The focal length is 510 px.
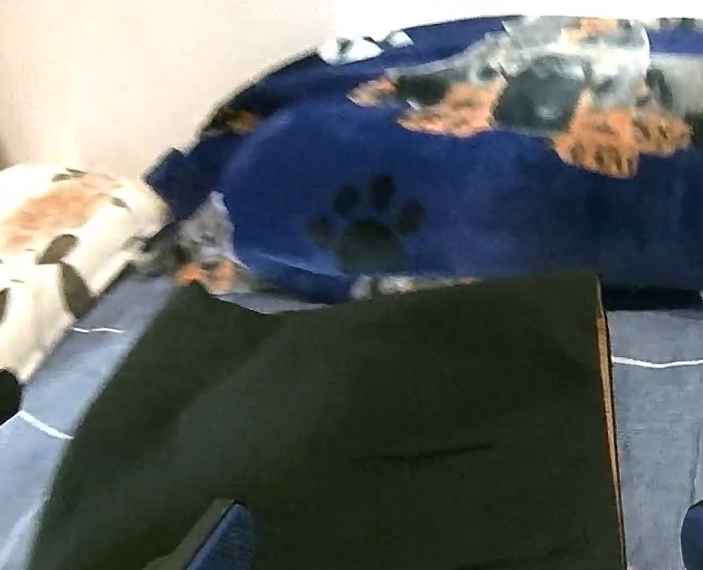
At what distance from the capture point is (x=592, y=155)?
0.843ft

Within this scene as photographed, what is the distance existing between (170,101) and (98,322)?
0.932ft

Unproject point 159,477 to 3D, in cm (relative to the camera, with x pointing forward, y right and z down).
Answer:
(24.0, -10.5, 9.4)

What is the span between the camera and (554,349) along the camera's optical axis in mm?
196

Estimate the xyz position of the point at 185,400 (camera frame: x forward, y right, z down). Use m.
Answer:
(0.281, -0.099, 0.063)

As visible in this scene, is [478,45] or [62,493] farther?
[478,45]

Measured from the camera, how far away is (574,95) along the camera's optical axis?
0.279 metres

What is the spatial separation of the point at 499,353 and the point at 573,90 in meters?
0.185

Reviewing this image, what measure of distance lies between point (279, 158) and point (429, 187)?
12.7 cm

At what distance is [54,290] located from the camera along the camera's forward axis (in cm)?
46.4

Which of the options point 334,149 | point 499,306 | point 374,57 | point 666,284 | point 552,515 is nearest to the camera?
point 552,515

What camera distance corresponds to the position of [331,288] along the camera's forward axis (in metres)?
0.354

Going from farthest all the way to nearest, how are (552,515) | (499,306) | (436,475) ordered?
(499,306), (436,475), (552,515)

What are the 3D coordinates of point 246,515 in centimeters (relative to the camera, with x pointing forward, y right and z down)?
(10.4, -2.5, 5.0)

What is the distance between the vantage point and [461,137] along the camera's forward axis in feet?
0.976

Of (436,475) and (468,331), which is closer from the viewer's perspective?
(436,475)

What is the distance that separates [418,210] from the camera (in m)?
0.305

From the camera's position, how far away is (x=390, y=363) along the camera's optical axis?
23.8cm

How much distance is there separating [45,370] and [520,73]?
18.85 inches

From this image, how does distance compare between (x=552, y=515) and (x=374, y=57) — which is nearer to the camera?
(x=552, y=515)

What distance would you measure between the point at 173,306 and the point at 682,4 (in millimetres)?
461

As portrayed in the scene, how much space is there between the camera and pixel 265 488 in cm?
20.9

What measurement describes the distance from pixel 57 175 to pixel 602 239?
698mm
